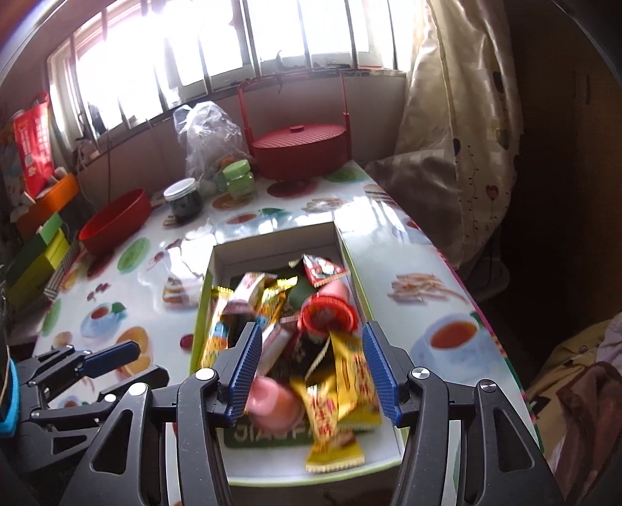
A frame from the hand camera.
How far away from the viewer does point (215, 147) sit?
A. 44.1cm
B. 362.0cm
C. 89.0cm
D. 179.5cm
A
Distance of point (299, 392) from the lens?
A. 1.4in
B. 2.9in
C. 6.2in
C
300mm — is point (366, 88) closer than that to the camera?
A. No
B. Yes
A
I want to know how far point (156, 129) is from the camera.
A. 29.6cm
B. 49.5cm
B
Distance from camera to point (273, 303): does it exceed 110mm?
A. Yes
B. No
A
